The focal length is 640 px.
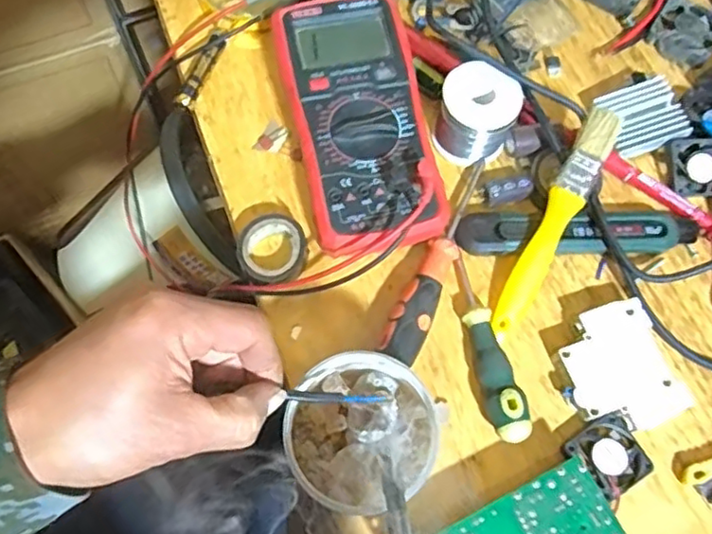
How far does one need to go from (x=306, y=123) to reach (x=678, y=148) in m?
0.262

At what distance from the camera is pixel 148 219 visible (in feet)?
2.392

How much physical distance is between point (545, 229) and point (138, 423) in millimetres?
279

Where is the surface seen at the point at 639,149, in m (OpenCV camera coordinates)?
(0.204, -0.085, 0.463)

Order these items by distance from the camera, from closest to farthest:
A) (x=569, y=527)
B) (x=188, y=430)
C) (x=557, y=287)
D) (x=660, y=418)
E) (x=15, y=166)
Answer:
(x=188, y=430), (x=569, y=527), (x=660, y=418), (x=557, y=287), (x=15, y=166)

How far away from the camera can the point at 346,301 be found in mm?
423

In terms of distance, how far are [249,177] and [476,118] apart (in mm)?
164

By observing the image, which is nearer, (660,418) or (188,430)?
(188,430)

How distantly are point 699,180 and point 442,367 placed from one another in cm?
22.8

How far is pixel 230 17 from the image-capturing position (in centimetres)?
48.6

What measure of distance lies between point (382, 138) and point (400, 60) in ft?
0.201

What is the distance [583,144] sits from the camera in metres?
0.420

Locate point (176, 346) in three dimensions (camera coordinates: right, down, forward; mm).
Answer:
(-78, 35, 278)

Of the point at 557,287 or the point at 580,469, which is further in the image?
the point at 557,287

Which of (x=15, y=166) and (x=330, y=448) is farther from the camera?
(x=15, y=166)

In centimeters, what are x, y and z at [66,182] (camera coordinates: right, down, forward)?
(-37.8, -11.1, 82.6)

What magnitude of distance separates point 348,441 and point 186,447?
0.114 meters

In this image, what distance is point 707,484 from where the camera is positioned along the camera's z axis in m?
0.385

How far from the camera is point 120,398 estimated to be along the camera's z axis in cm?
26.7

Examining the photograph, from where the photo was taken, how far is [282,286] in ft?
1.348

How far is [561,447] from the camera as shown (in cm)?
39.2

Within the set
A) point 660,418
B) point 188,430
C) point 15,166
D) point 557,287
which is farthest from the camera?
point 15,166

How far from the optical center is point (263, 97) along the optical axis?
1.580 ft
